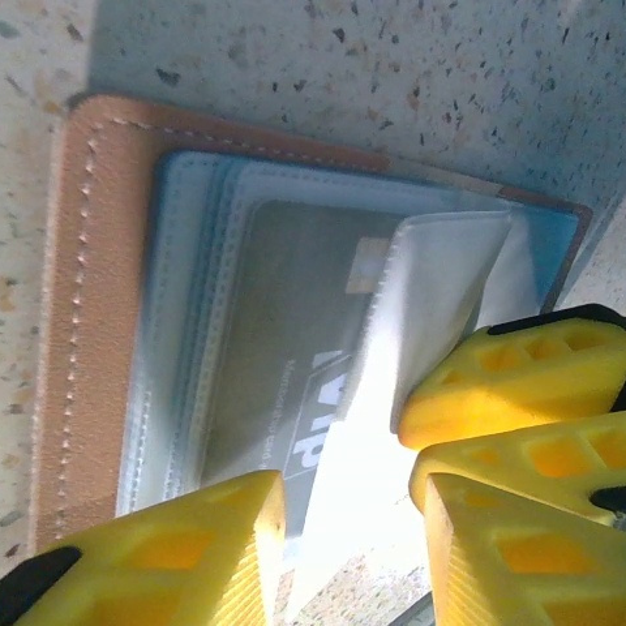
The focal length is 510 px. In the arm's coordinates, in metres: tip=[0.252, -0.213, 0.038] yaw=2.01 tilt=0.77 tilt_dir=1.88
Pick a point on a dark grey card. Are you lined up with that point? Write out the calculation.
Dark grey card: at (313, 260)
Spot straight below the gripper: (278, 432)
Offset right in the image ~ 0.012 m
Offset up in the image ~ 0.037 m
Image right, in the arm's axes = (cos(yaw), sin(yaw)) = (cos(2.01), sin(2.01)) = (-0.425, 0.905)
Image up, in the arm's axes = (-sin(yaw), cos(yaw)) = (-0.905, -0.425)
Move = offset right * image right + offset up * image up = 0.012 * (-0.425, 0.905) + 0.037 * (-0.905, -0.425) = (-0.039, -0.005) m
Target = tip + move = (0.252, -0.213) + (-0.039, -0.005) = (0.213, -0.218) m
Distance to move = sqrt((-0.039)**2 + (-0.005)**2) = 0.039 m
Lined up (within 0.02 m)? 0.039 >= 0.02, so no
